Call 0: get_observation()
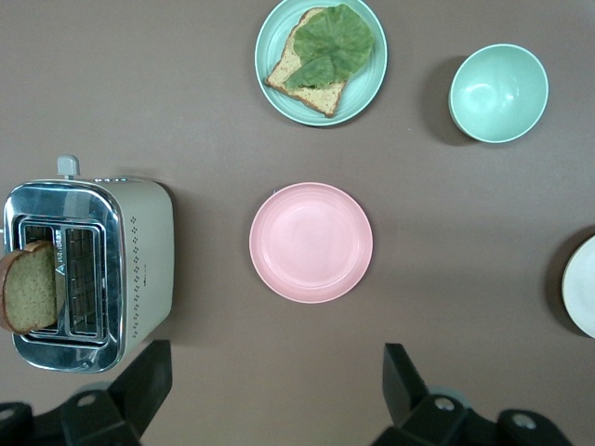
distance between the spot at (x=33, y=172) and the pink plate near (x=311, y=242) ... 48.9cm
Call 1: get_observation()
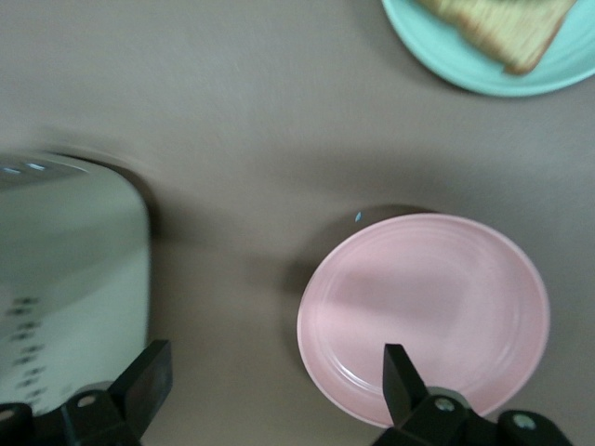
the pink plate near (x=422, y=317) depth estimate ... 31.6cm
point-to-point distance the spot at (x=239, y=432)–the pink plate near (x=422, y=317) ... 21.7cm
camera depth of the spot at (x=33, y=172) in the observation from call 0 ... 61.0cm
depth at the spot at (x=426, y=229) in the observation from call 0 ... 59.0cm
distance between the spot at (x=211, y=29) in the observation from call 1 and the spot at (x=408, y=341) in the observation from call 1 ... 30.3cm
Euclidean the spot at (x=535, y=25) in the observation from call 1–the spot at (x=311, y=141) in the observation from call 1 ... 16.4cm
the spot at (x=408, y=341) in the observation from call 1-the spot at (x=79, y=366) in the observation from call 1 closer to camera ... The spot at (x=79, y=366) in the observation from call 1
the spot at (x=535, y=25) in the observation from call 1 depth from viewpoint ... 23.0cm
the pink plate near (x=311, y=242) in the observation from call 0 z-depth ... 60.4cm
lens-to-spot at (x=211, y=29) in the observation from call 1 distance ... 26.4cm
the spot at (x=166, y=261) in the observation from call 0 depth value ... 57.3cm
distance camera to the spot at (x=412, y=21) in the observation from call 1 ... 24.2cm
